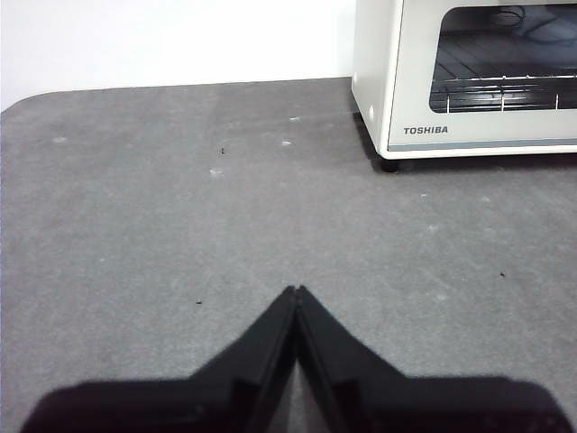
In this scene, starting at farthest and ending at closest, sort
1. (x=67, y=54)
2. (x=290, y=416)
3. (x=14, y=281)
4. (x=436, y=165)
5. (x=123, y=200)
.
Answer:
(x=67, y=54)
(x=436, y=165)
(x=123, y=200)
(x=14, y=281)
(x=290, y=416)

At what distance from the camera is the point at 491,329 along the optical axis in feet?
0.84

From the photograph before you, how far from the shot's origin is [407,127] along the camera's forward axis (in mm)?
379

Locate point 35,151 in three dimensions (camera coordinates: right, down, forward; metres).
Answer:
(-0.310, -0.079, 0.490)

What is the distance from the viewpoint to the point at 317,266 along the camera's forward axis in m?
0.31

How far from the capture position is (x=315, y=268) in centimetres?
30.5

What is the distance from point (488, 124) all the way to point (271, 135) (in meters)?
0.24

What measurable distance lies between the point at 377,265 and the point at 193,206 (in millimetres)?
179

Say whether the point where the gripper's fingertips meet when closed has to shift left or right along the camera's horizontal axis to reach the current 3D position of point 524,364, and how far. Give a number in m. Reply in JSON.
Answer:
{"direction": "right", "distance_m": 0.129}

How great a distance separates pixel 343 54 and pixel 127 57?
0.35 metres

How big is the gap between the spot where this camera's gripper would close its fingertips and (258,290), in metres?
0.17

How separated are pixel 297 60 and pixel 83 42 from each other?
34.4 centimetres

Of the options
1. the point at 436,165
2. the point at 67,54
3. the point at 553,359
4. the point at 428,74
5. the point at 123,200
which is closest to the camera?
the point at 553,359

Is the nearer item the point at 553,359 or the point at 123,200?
the point at 553,359

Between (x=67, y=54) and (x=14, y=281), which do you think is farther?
(x=67, y=54)

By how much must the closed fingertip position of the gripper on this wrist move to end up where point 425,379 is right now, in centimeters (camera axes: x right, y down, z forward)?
(1.7, -0.7, -6.6)

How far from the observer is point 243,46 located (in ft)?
2.22

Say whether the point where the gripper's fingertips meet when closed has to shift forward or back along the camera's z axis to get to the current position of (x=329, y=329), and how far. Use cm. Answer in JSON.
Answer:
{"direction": "back", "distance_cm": 2.5}

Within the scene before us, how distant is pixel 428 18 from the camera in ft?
1.07

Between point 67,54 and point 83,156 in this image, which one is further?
point 67,54

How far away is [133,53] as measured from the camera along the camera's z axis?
669 millimetres

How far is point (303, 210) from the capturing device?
0.37 metres

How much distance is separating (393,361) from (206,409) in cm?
20.7

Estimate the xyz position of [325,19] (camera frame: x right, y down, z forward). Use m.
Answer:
(0.049, -0.318, 0.661)

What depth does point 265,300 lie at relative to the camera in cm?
28.0

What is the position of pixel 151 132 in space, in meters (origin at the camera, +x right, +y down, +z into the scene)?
(-0.185, -0.109, 0.528)

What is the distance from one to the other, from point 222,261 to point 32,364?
0.13 metres
